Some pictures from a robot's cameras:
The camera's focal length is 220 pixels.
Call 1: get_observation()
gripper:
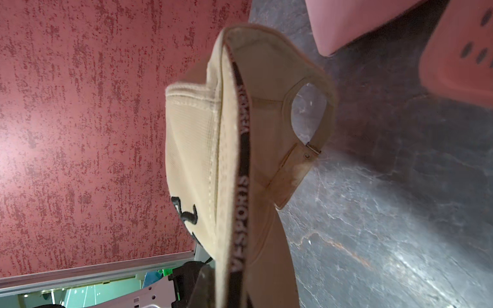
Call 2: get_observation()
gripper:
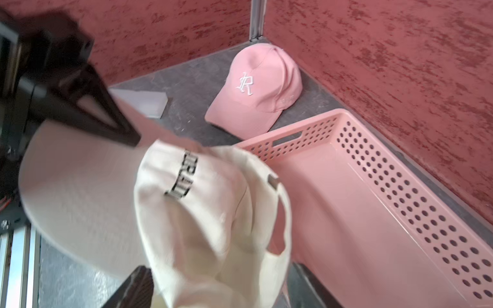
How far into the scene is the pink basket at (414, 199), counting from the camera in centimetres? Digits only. 37.6
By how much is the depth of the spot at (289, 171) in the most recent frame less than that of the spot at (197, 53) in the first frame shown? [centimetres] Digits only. 7.7
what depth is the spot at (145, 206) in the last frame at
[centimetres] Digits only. 16.7
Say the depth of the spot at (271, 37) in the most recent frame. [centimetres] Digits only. 78.4
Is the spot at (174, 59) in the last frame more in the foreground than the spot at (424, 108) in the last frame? no
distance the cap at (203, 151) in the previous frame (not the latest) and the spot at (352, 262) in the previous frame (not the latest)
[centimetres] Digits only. 24.5
